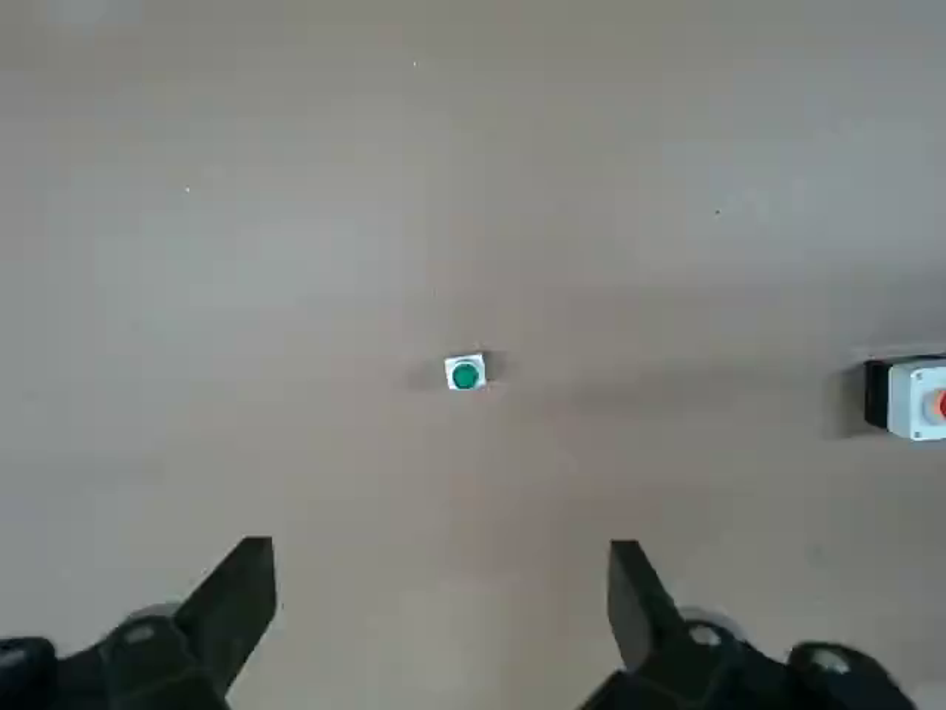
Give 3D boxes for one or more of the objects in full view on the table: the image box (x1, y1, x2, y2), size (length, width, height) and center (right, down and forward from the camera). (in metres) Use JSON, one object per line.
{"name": "white cube with green dot", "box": [445, 352, 488, 390], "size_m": [0.039, 0.030, 0.070], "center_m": [-0.007, 0.014, 0.568]}

